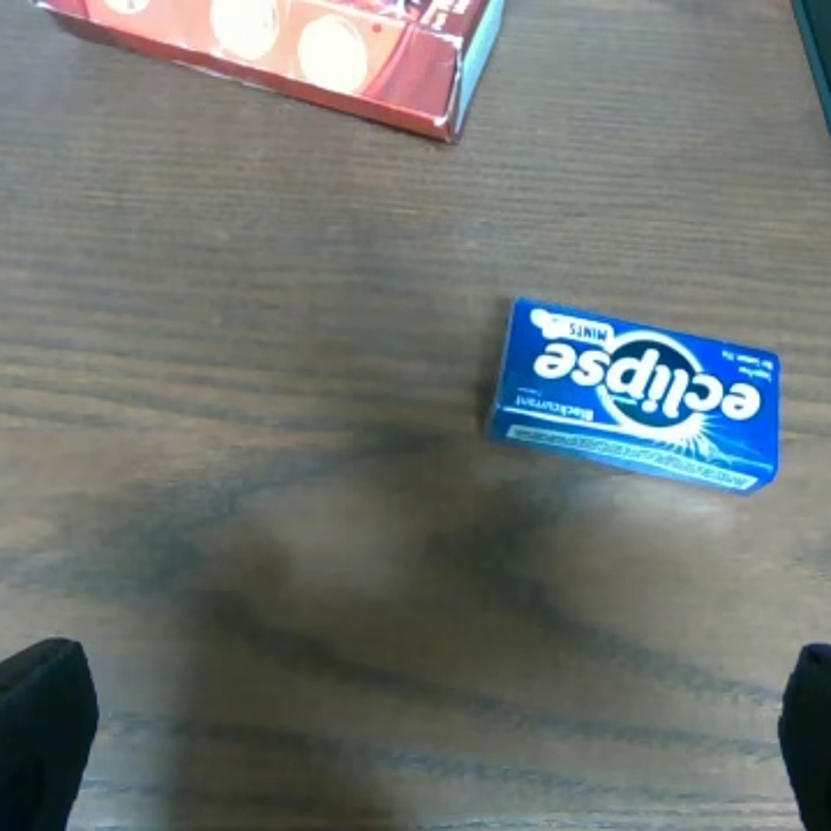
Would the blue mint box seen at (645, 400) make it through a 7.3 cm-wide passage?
Yes
